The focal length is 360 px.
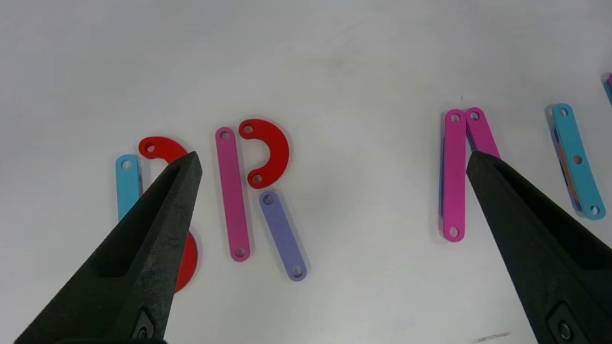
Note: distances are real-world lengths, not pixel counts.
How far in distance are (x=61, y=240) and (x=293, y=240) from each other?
0.215 metres

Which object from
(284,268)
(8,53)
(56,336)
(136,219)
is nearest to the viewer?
(56,336)

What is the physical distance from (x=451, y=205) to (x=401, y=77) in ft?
0.463

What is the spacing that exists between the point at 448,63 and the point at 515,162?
124 millimetres

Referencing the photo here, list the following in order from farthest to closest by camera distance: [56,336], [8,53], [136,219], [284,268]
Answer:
1. [8,53]
2. [284,268]
3. [136,219]
4. [56,336]

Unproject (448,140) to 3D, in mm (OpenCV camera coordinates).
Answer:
(140, -31, 346)

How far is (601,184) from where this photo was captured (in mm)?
348

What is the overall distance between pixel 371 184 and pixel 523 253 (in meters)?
0.254

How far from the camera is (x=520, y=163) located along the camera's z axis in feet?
1.155

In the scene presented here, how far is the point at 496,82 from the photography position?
0.372m

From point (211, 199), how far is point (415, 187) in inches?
7.75

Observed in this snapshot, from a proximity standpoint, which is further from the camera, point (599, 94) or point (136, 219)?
point (599, 94)

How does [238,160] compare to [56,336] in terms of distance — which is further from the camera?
[238,160]

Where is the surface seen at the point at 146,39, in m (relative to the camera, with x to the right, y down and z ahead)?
(-0.168, -0.139, 0.377)

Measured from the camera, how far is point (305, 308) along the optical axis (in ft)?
1.041

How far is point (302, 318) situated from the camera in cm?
31.5

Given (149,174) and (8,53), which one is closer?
(149,174)

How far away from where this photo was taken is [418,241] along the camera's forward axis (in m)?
0.332

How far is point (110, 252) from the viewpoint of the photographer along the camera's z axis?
81mm

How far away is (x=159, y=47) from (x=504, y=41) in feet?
1.218

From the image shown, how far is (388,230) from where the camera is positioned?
0.334 metres

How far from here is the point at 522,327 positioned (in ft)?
1.038

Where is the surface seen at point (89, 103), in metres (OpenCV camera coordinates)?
(-0.218, -0.069, 0.359)
